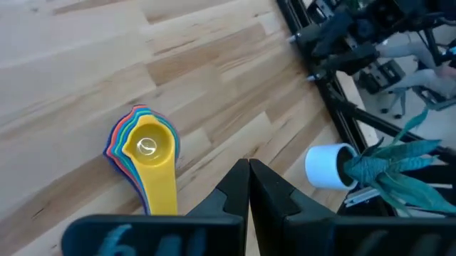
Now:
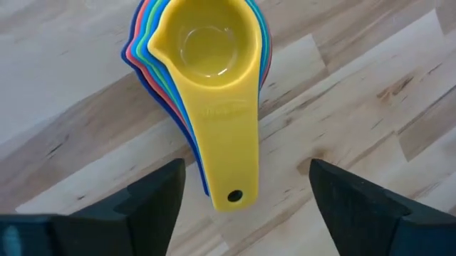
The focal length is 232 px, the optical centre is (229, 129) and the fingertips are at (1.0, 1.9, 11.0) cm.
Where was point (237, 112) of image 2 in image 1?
[165, 177]
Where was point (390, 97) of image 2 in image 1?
[249, 158]
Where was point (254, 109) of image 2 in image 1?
[173, 174]
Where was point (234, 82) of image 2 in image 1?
[163, 162]
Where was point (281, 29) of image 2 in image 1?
[185, 126]
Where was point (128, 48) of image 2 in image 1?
[108, 149]
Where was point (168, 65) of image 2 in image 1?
[131, 158]
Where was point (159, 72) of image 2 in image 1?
[126, 161]
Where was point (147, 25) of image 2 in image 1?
[120, 140]
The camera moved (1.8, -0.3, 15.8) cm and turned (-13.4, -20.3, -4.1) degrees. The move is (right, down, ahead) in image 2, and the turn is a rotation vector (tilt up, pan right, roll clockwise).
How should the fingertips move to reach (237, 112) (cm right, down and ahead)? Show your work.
Same point in image 1: (165, 177)
Lens distortion: small, but the parallax is too slight for a reliable depth
Depth by eye ≈ 12.5 cm
Right of the camera = (x - centre x) · depth / focal length = (237 - 229) · 12.5 / 232 = 0.4 cm
Down from the camera = (y - centre y) · depth / focal length = (112 - 129) · 12.5 / 232 = -0.9 cm
Offset = (right, down, depth) - fingertips = (0.4, -0.9, 12.5) - (1.0, 1.9, 11.0) = (-0.6, -2.8, 1.5) cm
Would closing now pinch that exact spot? no
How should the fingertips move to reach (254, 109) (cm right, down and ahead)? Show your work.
Same point in image 1: (173, 174)
Lens distortion: small
With the camera's turn undone = (173, 174) rotated by (13.4, 20.3, 4.1) degrees = (256, 117)
Disparity in y = 117 - 109 = 8 px, too small to triangulate
Depth by eye ≈ 12.9 cm
Right of the camera = (x - centre x) · depth / focal length = (254 - 229) · 12.9 / 232 = 1.4 cm
Down from the camera = (y - centre y) · depth / focal length = (109 - 129) · 12.9 / 232 = -1.1 cm
Offset = (right, down, depth) - fingertips = (1.4, -1.1, 12.9) - (1.0, 1.9, 11.0) = (0.4, -3.0, 1.9) cm
Would closing now pinch that exact spot? no
